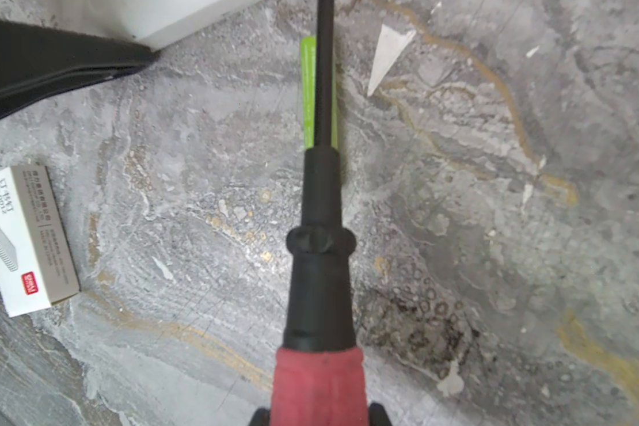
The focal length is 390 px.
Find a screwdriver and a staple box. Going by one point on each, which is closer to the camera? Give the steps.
Screwdriver: at (320, 407), depth ≈ 7.5 cm
Staple box: at (25, 238), depth ≈ 15.9 cm
Comparison: 7.5 < 15.9
Closer to the camera: screwdriver
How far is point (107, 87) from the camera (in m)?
0.15
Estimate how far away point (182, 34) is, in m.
0.13
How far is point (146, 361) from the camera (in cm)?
16.4
